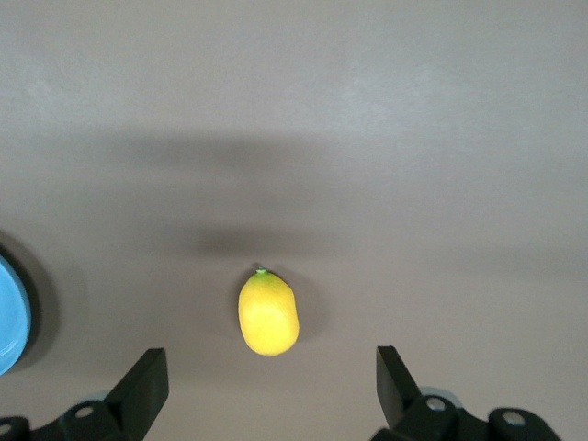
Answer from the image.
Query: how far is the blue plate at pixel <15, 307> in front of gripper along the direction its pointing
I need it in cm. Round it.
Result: 23 cm.
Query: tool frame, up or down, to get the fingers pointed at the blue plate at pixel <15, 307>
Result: Down.
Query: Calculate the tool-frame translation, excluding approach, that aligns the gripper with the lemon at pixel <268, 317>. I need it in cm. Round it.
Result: Left: 1 cm, down: 5 cm.
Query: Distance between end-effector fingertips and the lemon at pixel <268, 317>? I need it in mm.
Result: 176 mm.
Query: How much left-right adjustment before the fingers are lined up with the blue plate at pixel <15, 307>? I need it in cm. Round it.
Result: Left: 30 cm.
